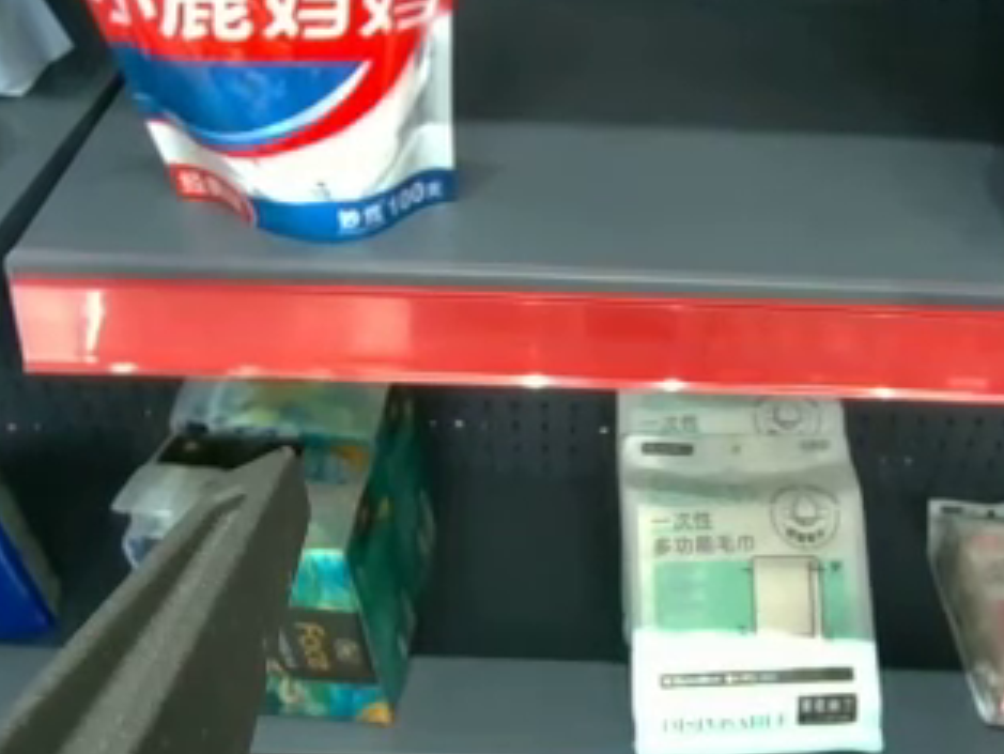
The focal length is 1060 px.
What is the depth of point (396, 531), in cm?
70.6
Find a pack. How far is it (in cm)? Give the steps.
Position in the image: (277, 43)
Opposite edges: (133, 93), (450, 93)
Span in pixels = 450 - 133 = 317 px
Actual span ≈ 12.5 cm
Distance = focal length × actual span / span in pixels = 1060 × 12.5 / 317 = 41.8 cm
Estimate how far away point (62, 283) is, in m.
0.419
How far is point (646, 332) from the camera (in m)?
0.430
